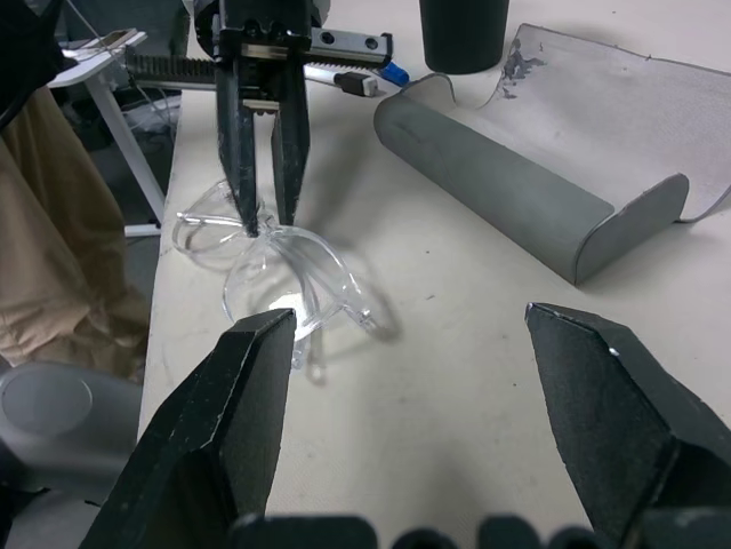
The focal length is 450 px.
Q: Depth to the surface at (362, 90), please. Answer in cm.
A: Approx. 30.2 centimeters.
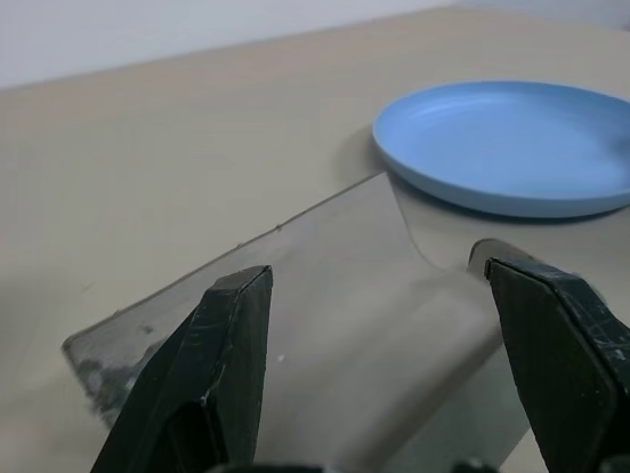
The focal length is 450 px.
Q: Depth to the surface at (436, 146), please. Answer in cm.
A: Approx. 31.5 centimeters.
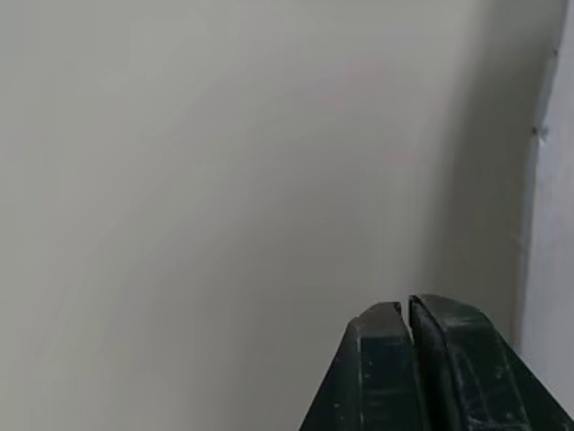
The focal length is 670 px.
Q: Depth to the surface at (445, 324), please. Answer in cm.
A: Approx. 7.8 centimeters.
